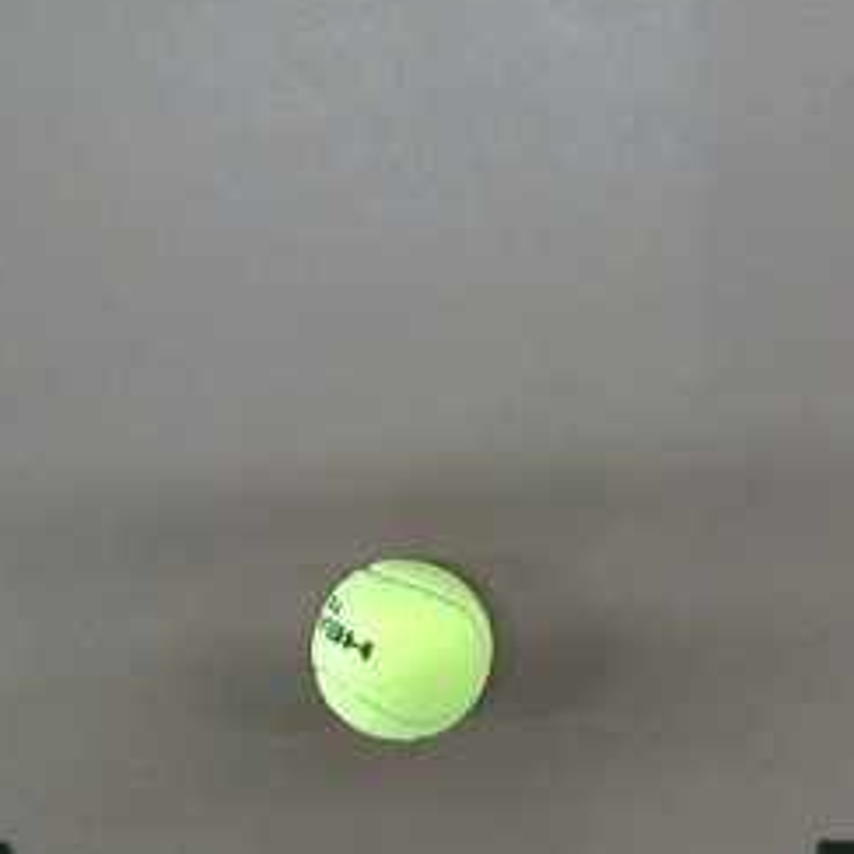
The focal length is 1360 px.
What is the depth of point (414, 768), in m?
0.540
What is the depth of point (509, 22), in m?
0.512
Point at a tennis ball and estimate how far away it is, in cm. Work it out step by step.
Pixel: (404, 638)
Endpoints: (402, 561), (402, 740)
Size in pixels = 740 - 561 = 179 px
Actual size ~ 6.3 cm
Distance from the camera = focal length * actual size / size in pixels = 1360 * 6.3 / 179 = 47.9 cm
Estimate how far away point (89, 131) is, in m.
0.513
